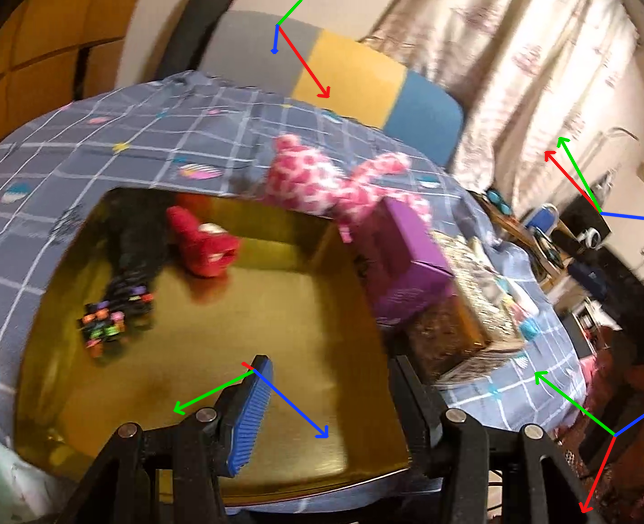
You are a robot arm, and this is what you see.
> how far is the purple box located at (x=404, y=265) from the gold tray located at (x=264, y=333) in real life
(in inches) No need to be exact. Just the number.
5
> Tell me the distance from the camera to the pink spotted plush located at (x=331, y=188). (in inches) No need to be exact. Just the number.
13
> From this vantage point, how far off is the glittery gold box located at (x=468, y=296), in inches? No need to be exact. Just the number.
9
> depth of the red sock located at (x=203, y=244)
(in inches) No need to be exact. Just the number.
9
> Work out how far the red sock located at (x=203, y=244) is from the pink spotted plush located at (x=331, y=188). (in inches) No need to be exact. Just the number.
7
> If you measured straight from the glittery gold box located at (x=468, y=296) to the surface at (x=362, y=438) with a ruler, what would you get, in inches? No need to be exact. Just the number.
6
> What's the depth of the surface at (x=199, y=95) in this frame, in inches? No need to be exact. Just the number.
26
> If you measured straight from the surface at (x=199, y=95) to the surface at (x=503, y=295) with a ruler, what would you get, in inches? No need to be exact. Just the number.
34
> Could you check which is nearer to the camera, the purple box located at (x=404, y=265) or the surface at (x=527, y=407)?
purple box located at (x=404, y=265)
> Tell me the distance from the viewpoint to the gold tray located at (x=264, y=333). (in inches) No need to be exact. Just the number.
10
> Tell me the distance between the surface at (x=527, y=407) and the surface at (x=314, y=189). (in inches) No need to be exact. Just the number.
19
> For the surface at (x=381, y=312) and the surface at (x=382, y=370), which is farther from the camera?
surface at (x=381, y=312)
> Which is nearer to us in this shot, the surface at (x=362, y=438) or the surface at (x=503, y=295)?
surface at (x=362, y=438)
